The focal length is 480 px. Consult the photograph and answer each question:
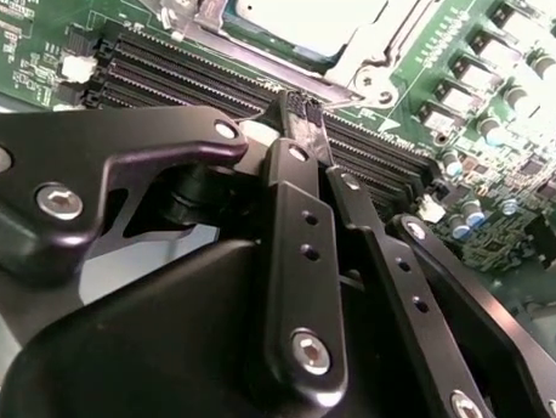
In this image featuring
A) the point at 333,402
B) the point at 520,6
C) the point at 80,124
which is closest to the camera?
the point at 333,402

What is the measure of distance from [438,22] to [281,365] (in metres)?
0.14

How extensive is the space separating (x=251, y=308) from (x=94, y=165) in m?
0.04

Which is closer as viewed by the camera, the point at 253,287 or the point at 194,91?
the point at 253,287

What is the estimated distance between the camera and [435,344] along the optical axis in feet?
0.28

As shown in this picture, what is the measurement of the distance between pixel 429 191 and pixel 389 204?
2.0 centimetres

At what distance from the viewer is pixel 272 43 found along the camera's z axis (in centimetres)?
16.6

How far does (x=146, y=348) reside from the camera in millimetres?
64

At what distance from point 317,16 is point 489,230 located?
13.8cm

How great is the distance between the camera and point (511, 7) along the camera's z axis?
0.518 feet

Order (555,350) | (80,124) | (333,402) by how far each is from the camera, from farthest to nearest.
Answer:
(555,350) → (80,124) → (333,402)

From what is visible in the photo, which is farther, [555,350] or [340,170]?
[555,350]

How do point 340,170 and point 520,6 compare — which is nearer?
point 340,170

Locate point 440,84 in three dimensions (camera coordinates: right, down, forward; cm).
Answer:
(6.0, -4.6, 18.0)

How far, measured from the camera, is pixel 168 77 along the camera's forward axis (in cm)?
17.4

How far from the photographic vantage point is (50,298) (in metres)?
0.07

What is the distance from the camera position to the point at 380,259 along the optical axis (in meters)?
0.10

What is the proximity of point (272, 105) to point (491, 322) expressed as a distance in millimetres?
91

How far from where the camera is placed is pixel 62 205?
0.236 feet

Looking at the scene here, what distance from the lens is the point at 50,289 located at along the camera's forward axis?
0.07 m

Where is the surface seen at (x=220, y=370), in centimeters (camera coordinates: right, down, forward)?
(-0.8, 2.2, 6.7)

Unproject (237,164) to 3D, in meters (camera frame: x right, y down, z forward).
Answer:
(-0.010, -0.011, 0.118)

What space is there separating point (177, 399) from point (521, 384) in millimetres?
69
